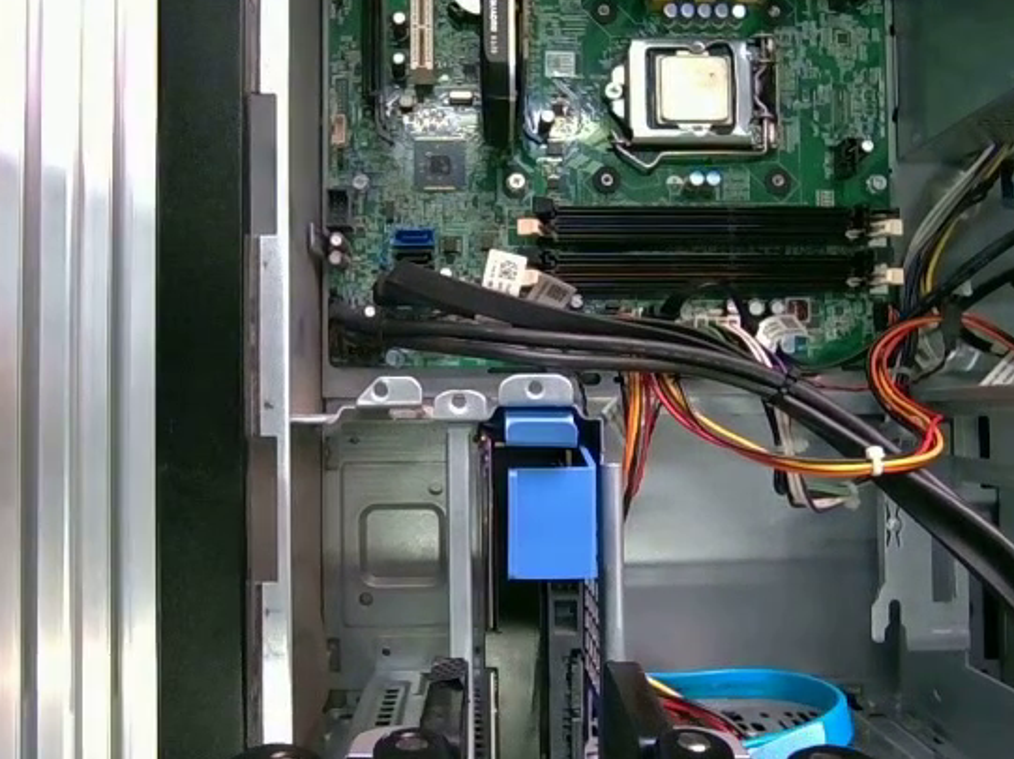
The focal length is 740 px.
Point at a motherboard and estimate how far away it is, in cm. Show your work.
Position in the image: (617, 124)
Opposite edges: (327, 150), (889, 150)
Span in pixels = 889 - 327 = 562 px
Real span ≈ 24.4 cm
Depth = focal length × real span / span in pixels = 740 × 24.4 / 562 = 32.1 cm
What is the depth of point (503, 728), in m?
0.177
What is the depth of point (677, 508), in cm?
33.0
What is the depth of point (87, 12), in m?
0.331
